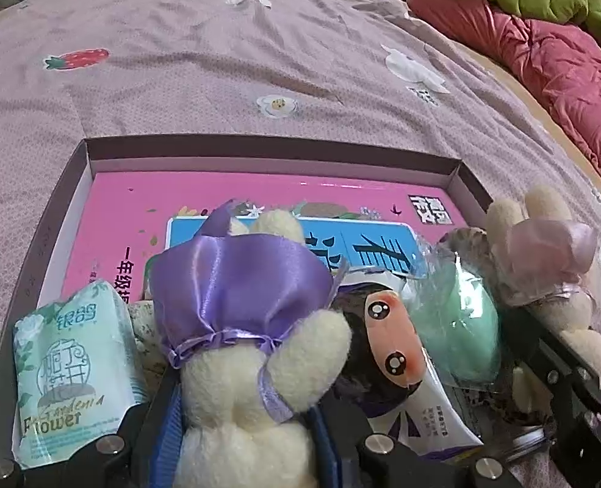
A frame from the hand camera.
[request] what is distance between the surface at column 116, row 110 and the surface at column 532, row 459
Report lengths in cm. Answer in JSON.
[reply] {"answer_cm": 40.1}
[request] Any idea how far the surface at column 182, row 238 is from the surface at column 279, row 283? Report lengths in cm. Answer in JSON.
[reply] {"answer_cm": 13.5}
[request] The surface at column 182, row 238 closer than 10 cm to the lens? Answer in JSON.
[reply] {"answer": false}
[request] What's the distance from my viewpoint to the surface at column 221, row 300? Report lengths in cm. Answer in JSON.
[reply] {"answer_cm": 9.5}
[request] Answer this for the image: the surface at column 116, row 110 closer to the camera than the surface at column 532, row 459? Answer in JSON.
[reply] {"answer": false}
[request] Give me the range from the camera to the surface at column 49, row 384. Report lengths in cm. Answer in JSON.
[reply] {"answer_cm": 10.4}
[request] So how far away from us is the surface at column 279, row 283 in this picture? Report lengths in cm. Answer in JSON.
[reply] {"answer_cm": 9.5}
[request] Tell me the distance between the camera and the surface at column 181, row 429. Report lengths in cm. Answer in JSON.
[reply] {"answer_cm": 8.8}
